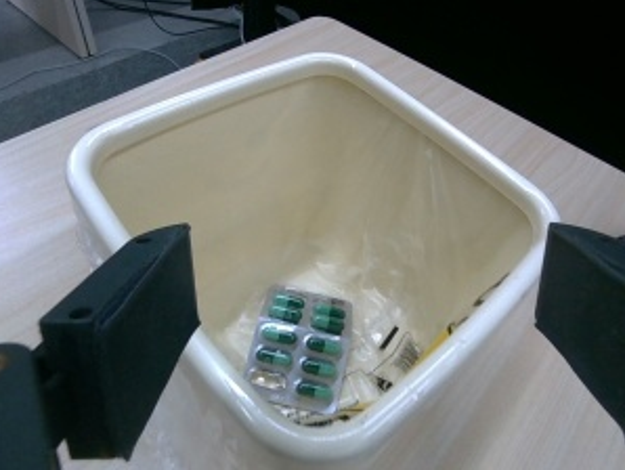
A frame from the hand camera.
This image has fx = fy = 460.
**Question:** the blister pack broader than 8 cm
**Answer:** no

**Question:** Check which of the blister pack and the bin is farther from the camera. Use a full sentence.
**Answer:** From the camera's viewpoint, the farther of the blister pack and the bin is the blister pack.

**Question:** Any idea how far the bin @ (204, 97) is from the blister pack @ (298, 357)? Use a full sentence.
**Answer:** The distance of the bin from the blister pack is about 15.6 cm.

